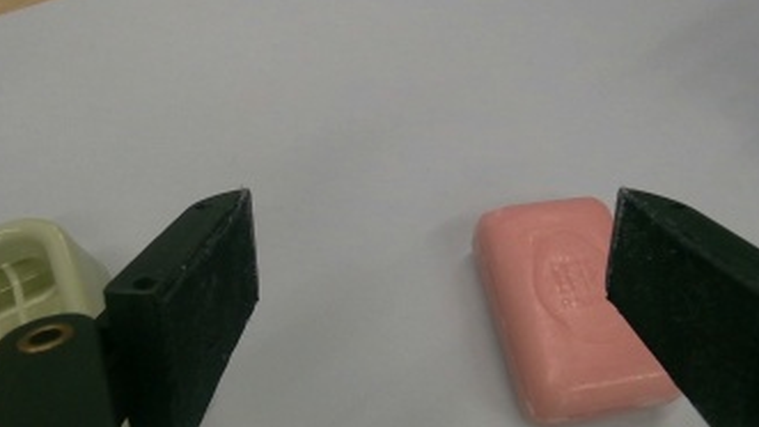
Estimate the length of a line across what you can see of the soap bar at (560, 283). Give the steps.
Physical size ≈ 7.4 cm
Edge pixels: (534, 203), (604, 415)
Apparent size = √((604 − 534)² + (415 − 203)²) = 223 px
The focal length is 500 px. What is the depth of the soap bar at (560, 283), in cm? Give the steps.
Depth = focal length × physical size / apparent size = 500 × 7.4 / 223 = 16.6 cm
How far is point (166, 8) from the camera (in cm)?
31.7
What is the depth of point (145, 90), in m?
0.269
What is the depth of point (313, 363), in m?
0.179
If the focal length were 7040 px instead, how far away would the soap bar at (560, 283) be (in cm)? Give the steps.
Depth = focal length × physical size / apparent size = 7040 × 7.4 / 223 = 233.6 cm
